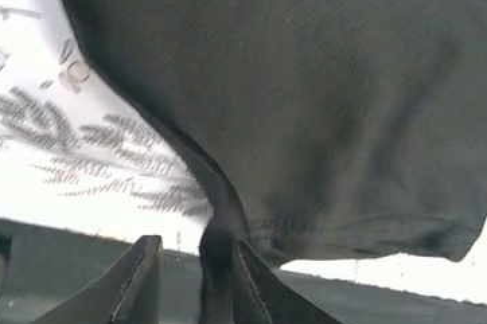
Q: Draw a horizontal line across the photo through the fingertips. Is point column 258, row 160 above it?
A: yes
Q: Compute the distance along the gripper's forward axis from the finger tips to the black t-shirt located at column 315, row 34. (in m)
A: around 0.039 meters
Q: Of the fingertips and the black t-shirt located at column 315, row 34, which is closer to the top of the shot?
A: the black t-shirt located at column 315, row 34
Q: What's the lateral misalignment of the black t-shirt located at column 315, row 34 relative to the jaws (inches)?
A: 1.3 inches to the right
